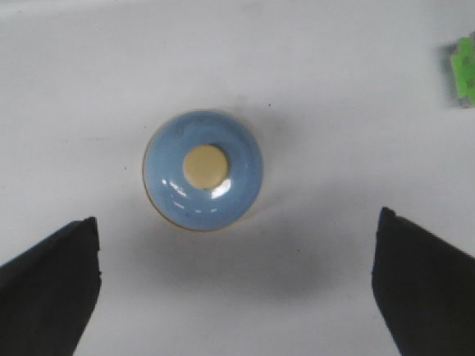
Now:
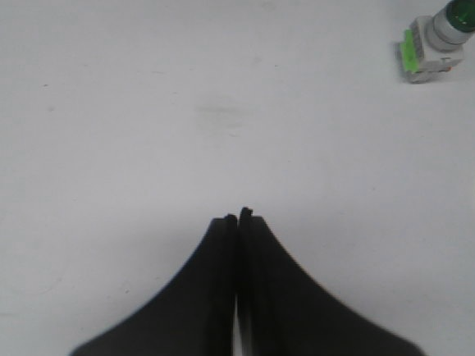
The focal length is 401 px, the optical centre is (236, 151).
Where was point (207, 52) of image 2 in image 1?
[172, 96]
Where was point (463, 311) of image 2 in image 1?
out of view
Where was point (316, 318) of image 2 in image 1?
on the gripper
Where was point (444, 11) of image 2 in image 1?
out of view
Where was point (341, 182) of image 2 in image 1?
hidden
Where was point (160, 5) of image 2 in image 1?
[94, 30]
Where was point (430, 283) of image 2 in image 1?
out of view
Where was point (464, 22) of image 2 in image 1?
out of view
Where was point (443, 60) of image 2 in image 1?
out of view
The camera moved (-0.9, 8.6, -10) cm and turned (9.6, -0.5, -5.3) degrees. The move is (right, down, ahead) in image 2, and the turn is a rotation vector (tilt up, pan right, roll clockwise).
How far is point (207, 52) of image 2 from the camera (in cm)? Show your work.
In image 1: (172, 96)
Lens distortion: small
With the camera's turn undone = (172, 96) rotated by (-9.6, 0.5, 5.3) degrees = (178, 158)
Shift in y = 158 - 52 = 106 px
Pixels from centre = 158 - 151 = 7 px
Depth = (focal length * move down - pixels from centre * move ahead) / shift = (401 * 8.6 - 7 * (-10)) / 106 = (3448.6 - (-70)) / 106 = 3518.6 / 106 = 33.2 cm
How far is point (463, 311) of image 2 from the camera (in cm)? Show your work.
In image 1: out of view, so can't triangulate
Depth: about 30.0 cm
